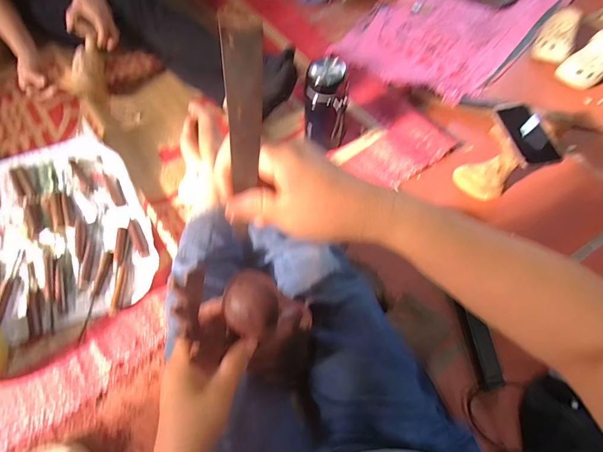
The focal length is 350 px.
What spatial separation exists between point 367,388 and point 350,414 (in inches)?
1.52

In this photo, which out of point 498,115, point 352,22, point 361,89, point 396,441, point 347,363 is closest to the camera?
point 396,441

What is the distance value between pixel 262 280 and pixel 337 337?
211 millimetres

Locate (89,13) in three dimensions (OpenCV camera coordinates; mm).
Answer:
(-507, -508, 832)

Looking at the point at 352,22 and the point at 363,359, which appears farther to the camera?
the point at 352,22

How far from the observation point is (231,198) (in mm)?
257

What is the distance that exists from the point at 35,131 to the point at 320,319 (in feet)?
3.073

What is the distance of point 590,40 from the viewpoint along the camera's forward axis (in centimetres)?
92.0

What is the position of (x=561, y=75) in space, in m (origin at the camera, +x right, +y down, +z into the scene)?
(0.694, -0.402, 0.928)

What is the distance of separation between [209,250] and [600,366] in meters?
0.485

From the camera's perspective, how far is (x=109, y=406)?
622 mm

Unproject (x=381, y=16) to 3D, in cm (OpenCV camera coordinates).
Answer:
(25.3, -66.0, 109.4)

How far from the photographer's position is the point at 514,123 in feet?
2.139

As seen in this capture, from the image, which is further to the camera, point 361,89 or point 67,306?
point 361,89

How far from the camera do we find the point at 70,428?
0.607 metres

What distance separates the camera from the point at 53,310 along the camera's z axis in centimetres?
69.7

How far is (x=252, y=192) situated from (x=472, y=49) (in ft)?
3.427

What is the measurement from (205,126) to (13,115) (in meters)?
0.595

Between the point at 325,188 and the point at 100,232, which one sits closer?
the point at 325,188

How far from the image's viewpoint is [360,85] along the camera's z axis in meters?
0.962

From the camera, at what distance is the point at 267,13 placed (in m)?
1.172

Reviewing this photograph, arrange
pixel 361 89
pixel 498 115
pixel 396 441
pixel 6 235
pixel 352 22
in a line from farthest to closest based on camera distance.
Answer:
1. pixel 352 22
2. pixel 361 89
3. pixel 6 235
4. pixel 498 115
5. pixel 396 441

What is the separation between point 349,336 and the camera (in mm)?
472
